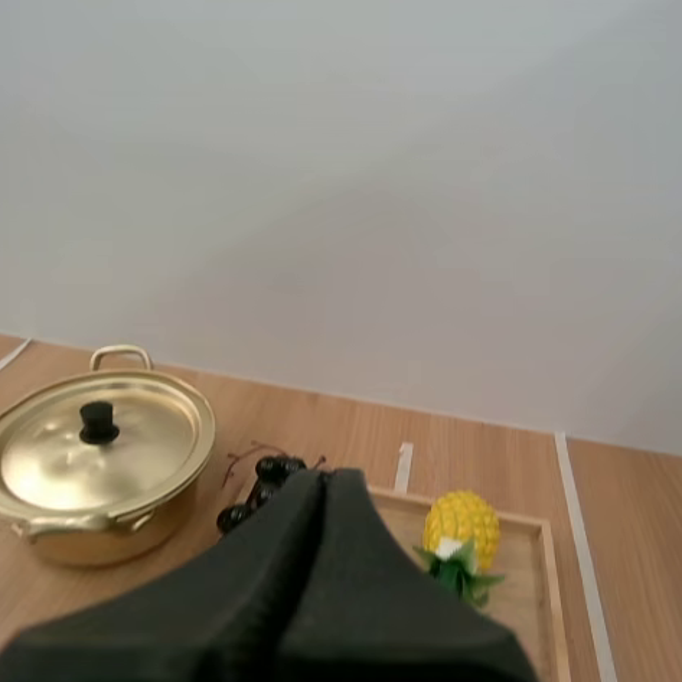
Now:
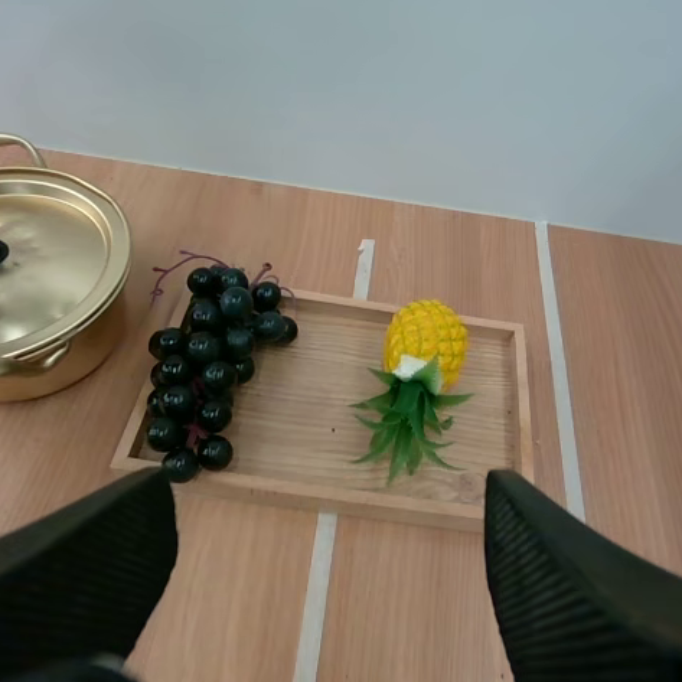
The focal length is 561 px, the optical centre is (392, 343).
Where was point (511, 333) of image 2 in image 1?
[538, 529]
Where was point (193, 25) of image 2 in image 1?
[282, 273]
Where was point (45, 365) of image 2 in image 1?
[133, 528]
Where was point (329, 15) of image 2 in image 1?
[386, 269]
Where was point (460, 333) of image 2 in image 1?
[493, 521]
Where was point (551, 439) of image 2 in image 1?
[583, 633]
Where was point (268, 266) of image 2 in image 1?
[323, 458]
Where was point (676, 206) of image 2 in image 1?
[680, 422]
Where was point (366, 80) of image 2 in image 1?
[412, 315]
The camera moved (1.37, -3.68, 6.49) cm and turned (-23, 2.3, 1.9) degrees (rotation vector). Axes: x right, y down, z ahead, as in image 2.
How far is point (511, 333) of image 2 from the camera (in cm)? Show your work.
Same point in image 1: (538, 529)
Lens distortion: small
Corrected for the turn = (538, 529) rotated by (23, -2.3, -1.9) degrees = (510, 292)
Disparity in y = 292 − 333 = -41 px
Pixels from centre = 292 − 343 = -51 px
Depth = (focal length × move down − pixels from centre × move ahead) ÷ disparity = (561 × (-3.68) − (-51) × 6.49) ÷ (-41) = (-2064.48 − (-330.99)) ÷ (-41) = -1733.49 ÷ (-41) = 42.3 cm
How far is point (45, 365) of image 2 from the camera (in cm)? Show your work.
Same point in image 1: (133, 528)
Lens distortion: small
Corrected for the turn = (133, 528) rotated by (23, -2.3, -1.9) degrees = (121, 306)
Disparity in x = 121 − 45 = 76 px
Pixels from centre = 121 − 392 = -271 px
Depth = (focal length × move right − pixels from centre × move ahead) ÷ disparity = (561 × 1.37 − (-271) × 6.49) ÷ 76 = (768.57 − (-1758.79)) ÷ 76 = 2527.36 ÷ 76 = 33.3 cm
